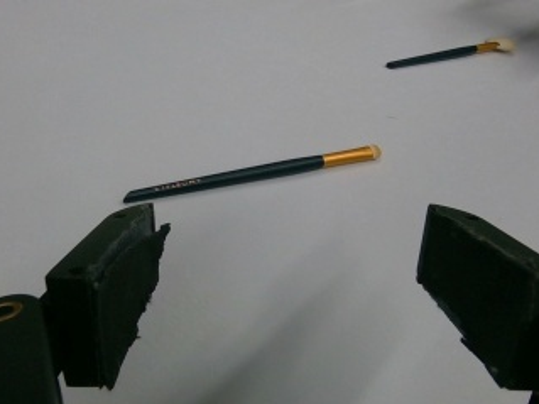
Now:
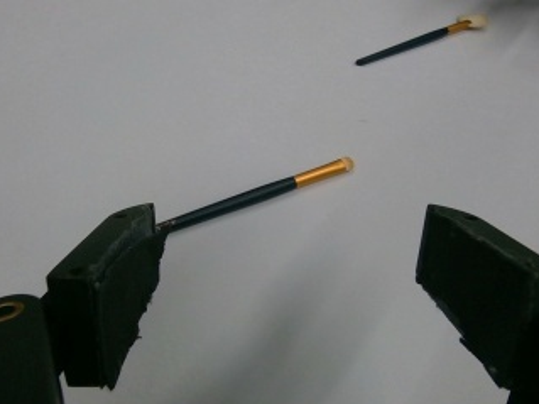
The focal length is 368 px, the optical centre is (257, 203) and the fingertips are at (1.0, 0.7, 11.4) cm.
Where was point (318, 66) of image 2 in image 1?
[349, 64]
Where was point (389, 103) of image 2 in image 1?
[417, 105]
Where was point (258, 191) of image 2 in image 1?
[283, 165]
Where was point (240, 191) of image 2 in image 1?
[262, 163]
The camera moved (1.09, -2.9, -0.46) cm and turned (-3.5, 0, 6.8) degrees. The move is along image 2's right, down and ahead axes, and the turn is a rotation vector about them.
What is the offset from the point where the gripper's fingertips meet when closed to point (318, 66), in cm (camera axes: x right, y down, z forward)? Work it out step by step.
Same point in image 1: (349, 64)
Lens distortion: small
With the camera's turn undone = (349, 64) rotated by (3.5, 0, -6.8) degrees = (333, 27)
Disparity in y = 27 - 66 = -39 px
Pixels from centre = 27 - 203 = -176 px
Depth = (focal length · move down - pixels from centre · move ahead) / disparity = (368 · (-2.9) - (-176) · (-0.46)) / (-39) = (-1067.2 - 80.96) / (-39) = -1148.16 / (-39) = 29.4 cm
Right of the camera = (x - centre x) · depth / focal length = (318 - 257) · 29.4 / 368 = 4.9 cm
Down from the camera = (y - centre y) · depth / focal length = (66 - 203) · 29.4 / 368 = -10.9 cm
Offset = (right, down, depth) - fingertips = (4.9, -10.9, 29.4) - (1.0, 0.7, 11.4) = (3.9, -11.6, 18.0) cm
Between the fingers? no
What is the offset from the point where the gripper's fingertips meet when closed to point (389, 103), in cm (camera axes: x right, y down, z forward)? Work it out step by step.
Same point in image 1: (417, 105)
Lens distortion: small
With the camera's turn undone = (417, 105) rotated by (3.5, 0, -6.8) degrees = (406, 62)
Disparity in y = 62 - 103 = -41 px
Pixels from centre = 62 - 203 = -141 px
Depth = (focal length · move down - pixels from centre · move ahead) / disparity = (368 · (-2.9) - (-141) · (-0.46)) / (-41) = (-1067.2 - 64.86) / (-41) = -1132.06 / (-41) = 27.6 cm
Right of the camera = (x - centre x) · depth / focal length = (389 - 257) · 27.6 / 368 = 9.9 cm
Down from the camera = (y - centre y) · depth / focal length = (103 - 203) · 27.6 / 368 = -7.5 cm
Offset = (right, down, depth) - fingertips = (9.9, -7.5, 27.6) - (1.0, 0.7, 11.4) = (8.9, -8.2, 16.2) cm
Between the fingers? no
